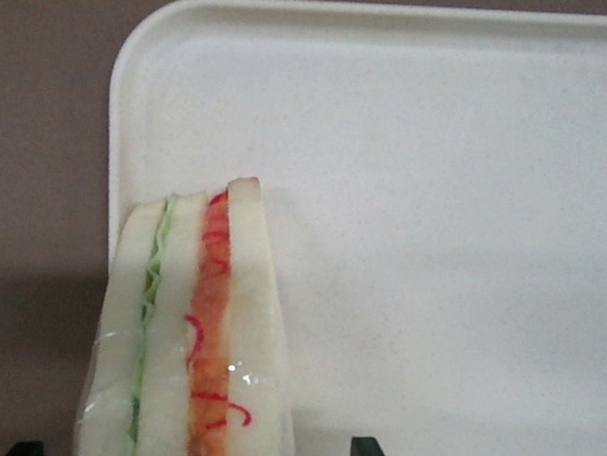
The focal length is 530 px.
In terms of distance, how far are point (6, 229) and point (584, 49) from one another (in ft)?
0.76

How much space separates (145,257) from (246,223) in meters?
0.03

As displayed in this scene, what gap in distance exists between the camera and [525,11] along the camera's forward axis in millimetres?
214

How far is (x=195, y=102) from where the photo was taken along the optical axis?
196mm

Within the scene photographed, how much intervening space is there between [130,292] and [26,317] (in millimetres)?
70

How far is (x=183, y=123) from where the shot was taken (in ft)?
0.64

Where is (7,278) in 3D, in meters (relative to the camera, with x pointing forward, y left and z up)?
(0.188, 0.110, -0.019)

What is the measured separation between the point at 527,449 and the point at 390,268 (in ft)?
0.30

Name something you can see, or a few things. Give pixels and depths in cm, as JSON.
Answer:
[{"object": "sandwich", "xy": [193, 386], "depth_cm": 12.2}, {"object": "beige tray", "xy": [486, 210], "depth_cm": 20.8}]

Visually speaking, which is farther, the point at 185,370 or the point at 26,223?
the point at 26,223

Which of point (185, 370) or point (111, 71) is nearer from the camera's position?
point (185, 370)

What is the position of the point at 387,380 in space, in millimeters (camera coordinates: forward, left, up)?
(201, -32, -59)

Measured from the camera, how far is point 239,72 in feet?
0.65

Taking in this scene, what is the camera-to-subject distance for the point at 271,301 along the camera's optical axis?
0.462 ft

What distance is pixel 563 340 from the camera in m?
0.21

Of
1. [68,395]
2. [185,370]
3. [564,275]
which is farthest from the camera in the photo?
[564,275]

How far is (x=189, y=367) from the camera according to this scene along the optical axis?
0.412 ft

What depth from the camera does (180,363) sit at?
0.414 ft
